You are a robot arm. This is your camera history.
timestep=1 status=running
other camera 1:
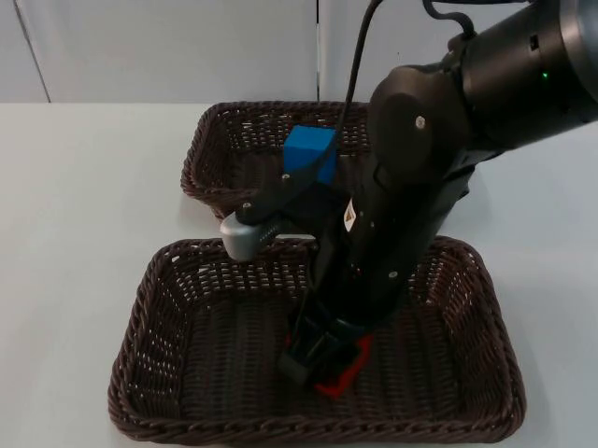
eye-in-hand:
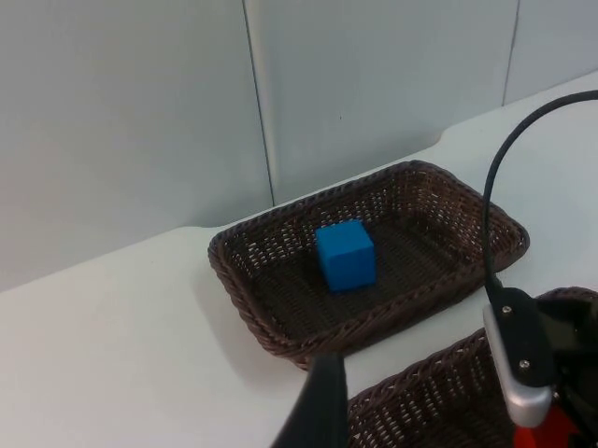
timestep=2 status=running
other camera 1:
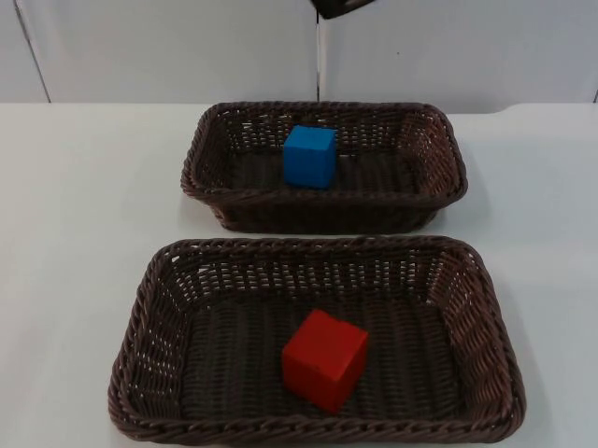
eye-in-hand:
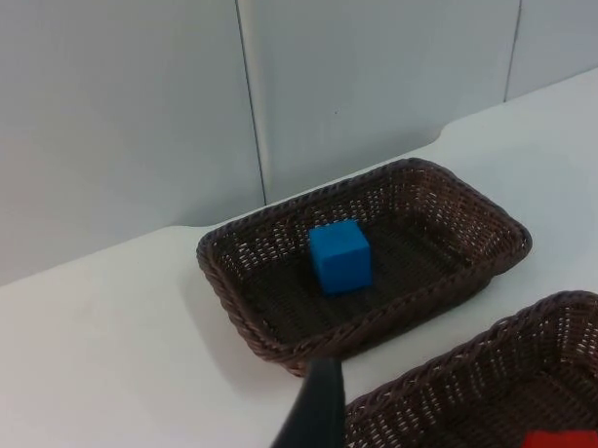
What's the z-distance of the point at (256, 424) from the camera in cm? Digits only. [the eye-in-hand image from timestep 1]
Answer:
51.2
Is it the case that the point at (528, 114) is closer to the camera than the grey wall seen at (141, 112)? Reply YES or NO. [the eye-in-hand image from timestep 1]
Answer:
NO.
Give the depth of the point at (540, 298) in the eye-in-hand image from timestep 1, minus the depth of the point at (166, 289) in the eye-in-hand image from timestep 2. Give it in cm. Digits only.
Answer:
-13.7
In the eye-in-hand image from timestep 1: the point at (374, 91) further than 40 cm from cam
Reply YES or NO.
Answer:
YES.
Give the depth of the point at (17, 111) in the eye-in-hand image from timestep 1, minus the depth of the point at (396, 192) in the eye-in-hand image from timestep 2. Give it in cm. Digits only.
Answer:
-12.0
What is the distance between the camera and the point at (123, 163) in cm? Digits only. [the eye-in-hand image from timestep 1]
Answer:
64.7
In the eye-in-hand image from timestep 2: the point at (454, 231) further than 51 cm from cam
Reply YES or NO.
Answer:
YES.
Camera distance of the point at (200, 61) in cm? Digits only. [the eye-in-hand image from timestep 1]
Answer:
62.1
